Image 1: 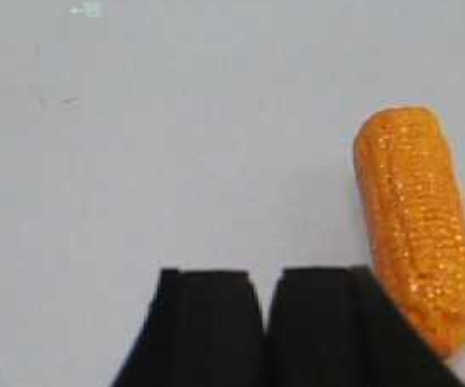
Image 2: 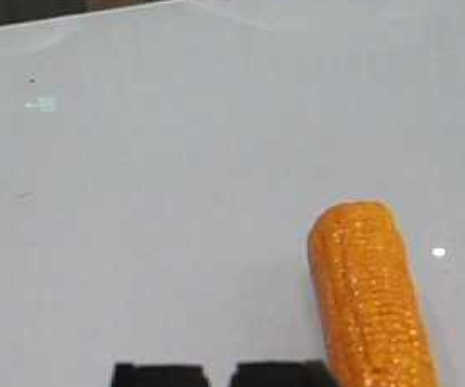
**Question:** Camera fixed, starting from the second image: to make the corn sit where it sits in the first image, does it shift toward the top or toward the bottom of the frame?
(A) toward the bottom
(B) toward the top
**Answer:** (B) toward the top

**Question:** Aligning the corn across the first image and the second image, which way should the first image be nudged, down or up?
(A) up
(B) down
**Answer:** (B) down

